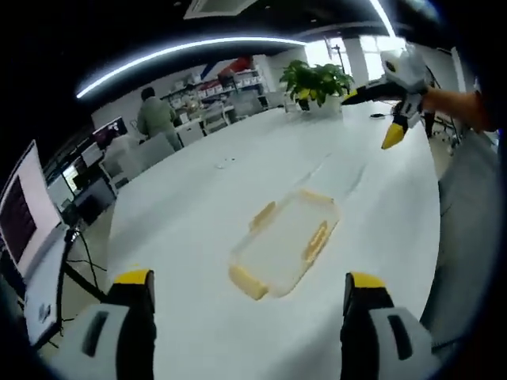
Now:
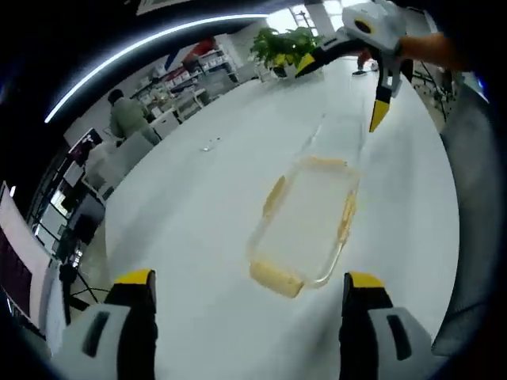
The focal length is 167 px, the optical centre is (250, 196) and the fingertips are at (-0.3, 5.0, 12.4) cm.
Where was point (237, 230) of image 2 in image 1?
[227, 239]
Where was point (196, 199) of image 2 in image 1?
[201, 208]
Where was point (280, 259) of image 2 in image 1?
[255, 267]
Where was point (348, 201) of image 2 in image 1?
[320, 230]
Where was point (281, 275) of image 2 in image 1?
[251, 280]
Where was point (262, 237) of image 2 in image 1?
[245, 247]
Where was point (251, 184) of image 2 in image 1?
[249, 204]
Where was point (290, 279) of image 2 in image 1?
[257, 284]
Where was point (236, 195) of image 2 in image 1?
[234, 211]
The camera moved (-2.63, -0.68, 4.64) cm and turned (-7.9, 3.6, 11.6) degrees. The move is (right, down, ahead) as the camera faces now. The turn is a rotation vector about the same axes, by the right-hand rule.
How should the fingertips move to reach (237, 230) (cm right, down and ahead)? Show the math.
In image 1: (227, 239)
Lens distortion: small
Corrected for the turn = (227, 239) rotated by (7.9, -3.6, -11.6) degrees = (224, 220)
Disparity in x = 224 − 237 = -13 px
Pixels from centre = 224 − 250 = -26 px
Depth = (focal length × move right − pixels from centre × move ahead) / disparity = (167 × (-2.63) − (-26) × 4.64) / (-13) = (-439.21 − (-120.64)) / (-13) = -318.57 / (-13) = 24.5 cm
Right of the camera = (x − centre x) × depth / focal length = (237 − 250) × 24.5 / 167 = -1.9 cm
Down from the camera = (y − centre y) × depth / focal length = (230 − 196) × 24.5 / 167 = 5.0 cm
From the fingertips = (right, down, depth) − fingertips = (-1.9, 5.0, 24.5) − (-0.3, 5.0, 12.4) = (-1.6, 0.0, 12.1) cm
If I closed now, would that point be between the fingertips? no
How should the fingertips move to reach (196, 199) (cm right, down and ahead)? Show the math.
In image 1: (201, 208)
Lens distortion: small
Corrected for the turn = (201, 208) rotated by (7.9, -3.6, -11.6) degrees = (191, 196)
Disparity in x = 191 − 196 = -5 px, too small to triangulate
Depth by eye ≈ 32.3 cm
Right of the camera ≈ -10.7 cm
Down from the camera ≈ 0.7 cm
From the fingertips = (right, down, depth) − fingertips = (-10.7, 0.7, 32.3) − (-0.3, 5.0, 12.4) = (-10.4, -4.3, 19.9) cm
If I closed now, would that point be between the fingertips? no
